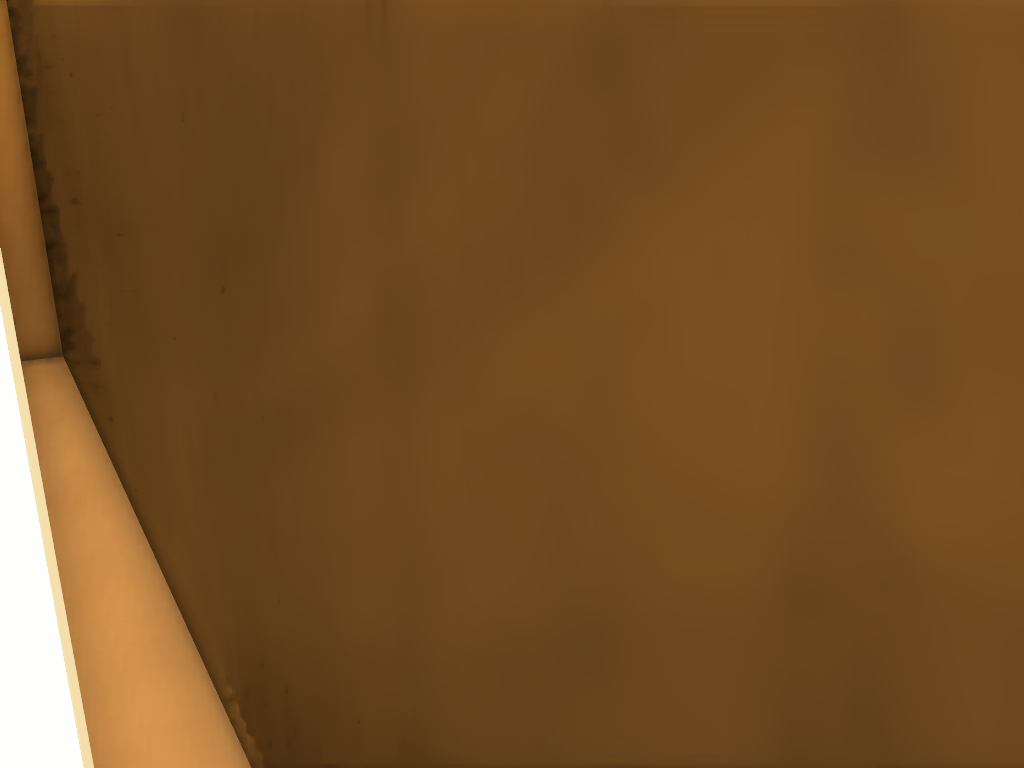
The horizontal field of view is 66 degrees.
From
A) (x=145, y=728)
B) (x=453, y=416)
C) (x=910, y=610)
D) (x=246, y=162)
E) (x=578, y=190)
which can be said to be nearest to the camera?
(x=910, y=610)

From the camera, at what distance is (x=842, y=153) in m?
0.087

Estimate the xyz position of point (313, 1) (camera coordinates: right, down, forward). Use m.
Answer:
(-0.052, -0.100, 0.205)

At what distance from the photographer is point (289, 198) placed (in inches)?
9.61

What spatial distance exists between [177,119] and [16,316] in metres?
1.205

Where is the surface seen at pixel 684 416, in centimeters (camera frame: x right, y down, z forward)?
(2.5, 0.5, 11.3)

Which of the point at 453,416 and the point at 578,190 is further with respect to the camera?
the point at 453,416

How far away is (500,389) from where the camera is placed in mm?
155

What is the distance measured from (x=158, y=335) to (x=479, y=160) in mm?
406

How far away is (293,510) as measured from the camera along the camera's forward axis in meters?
0.294

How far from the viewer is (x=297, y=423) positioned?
0.273 meters

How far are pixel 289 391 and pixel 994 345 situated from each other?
235mm

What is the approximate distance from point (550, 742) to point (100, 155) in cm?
59.0

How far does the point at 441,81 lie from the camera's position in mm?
156

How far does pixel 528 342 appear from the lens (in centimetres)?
14.4

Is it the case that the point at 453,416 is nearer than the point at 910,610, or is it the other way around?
the point at 910,610

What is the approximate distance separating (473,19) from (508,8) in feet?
0.038

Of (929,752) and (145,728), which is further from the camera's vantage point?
(145,728)

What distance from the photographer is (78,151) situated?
2.331ft

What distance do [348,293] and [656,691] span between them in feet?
0.438

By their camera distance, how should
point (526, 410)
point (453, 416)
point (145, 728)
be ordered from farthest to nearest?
point (145, 728), point (453, 416), point (526, 410)

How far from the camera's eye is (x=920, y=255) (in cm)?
8.1

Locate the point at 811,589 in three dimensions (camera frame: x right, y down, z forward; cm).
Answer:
(3.8, 2.6, 9.9)
